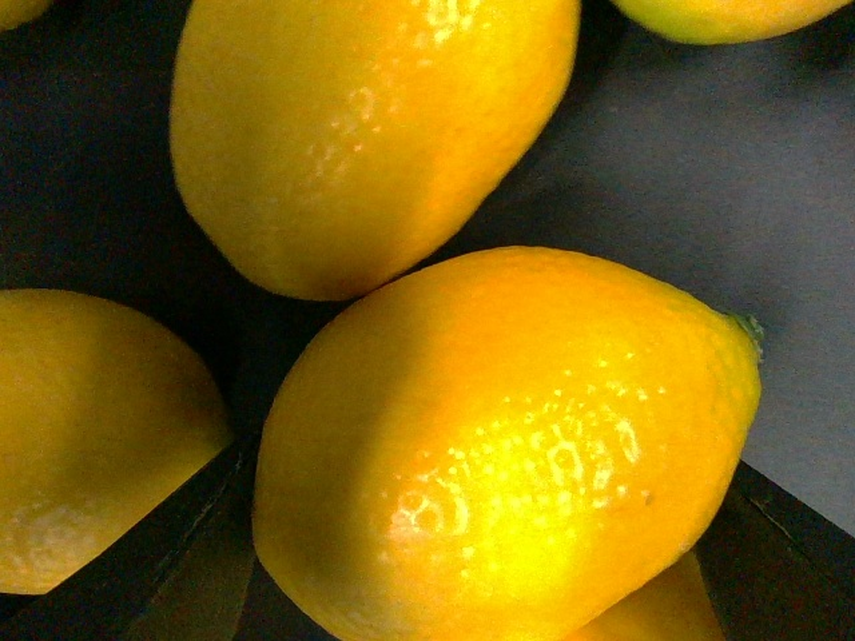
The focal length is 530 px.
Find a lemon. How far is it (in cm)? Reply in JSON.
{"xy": [536, 401], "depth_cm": 6.3}
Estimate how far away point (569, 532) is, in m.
0.062
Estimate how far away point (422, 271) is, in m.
0.081
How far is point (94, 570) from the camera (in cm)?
6.4
